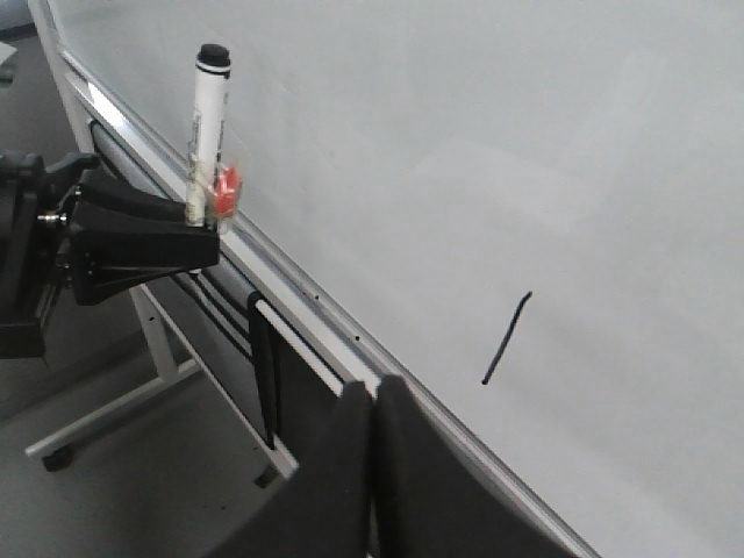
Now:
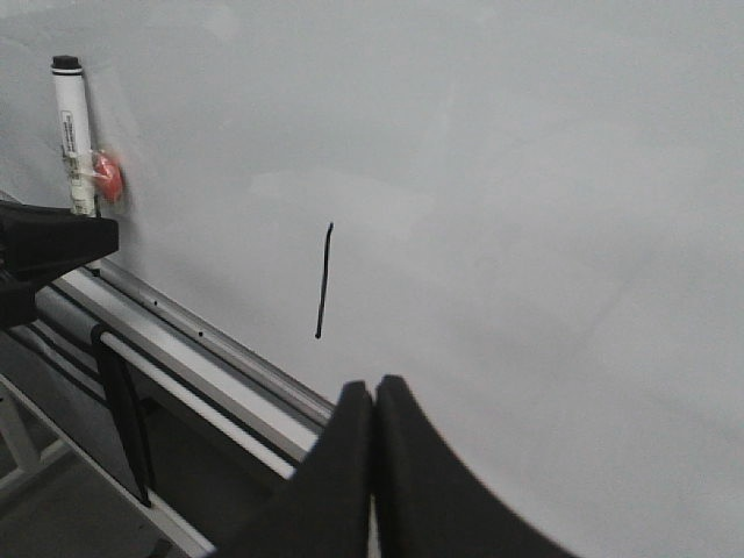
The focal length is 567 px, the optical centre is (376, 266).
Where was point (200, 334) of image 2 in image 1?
[357, 338]
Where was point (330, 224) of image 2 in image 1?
[528, 293]
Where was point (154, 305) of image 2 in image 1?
[315, 298]
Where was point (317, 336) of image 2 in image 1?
[484, 383]
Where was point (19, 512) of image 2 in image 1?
[154, 413]
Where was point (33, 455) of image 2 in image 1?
[172, 367]
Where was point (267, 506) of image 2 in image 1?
on the gripper
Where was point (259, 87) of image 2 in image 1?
[478, 143]
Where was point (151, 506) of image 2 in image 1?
[274, 449]
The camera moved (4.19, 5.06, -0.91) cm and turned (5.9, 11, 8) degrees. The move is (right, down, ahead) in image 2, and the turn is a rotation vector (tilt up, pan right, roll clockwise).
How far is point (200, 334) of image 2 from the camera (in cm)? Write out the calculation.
Match in image 1: (357, 338)
Lens distortion: small
With the camera's turn undone = (357, 338) rotated by (-5.9, -11, -8) degrees = (260, 411)
Shift in y = 411 - 334 = 77 px
Pixels from centre = 411 - 266 = 145 px
Depth = (focal length * move down - pixels from centre * move ahead) / shift = (567 * 5.06 - 145 * (-0.91)) / 77 = (2869.02 - (-131.95)) / 77 = 3000.97 / 77 = 39.0 cm
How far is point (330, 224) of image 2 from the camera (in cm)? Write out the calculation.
Match in image 1: (528, 293)
Lens distortion: small
With the camera's turn undone = (528, 293) rotated by (-5.9, -11, -8) degrees = (423, 337)
Shift in y = 337 - 224 = 113 px
Pixels from centre = 337 - 266 = 71 px
Depth = (focal length * move down - pixels from centre * move ahead) / shift = (567 * 5.06 - 71 * (-0.91)) / 113 = (2869.02 - (-64.61)) / 113 = 2933.63 / 113 = 26.0 cm
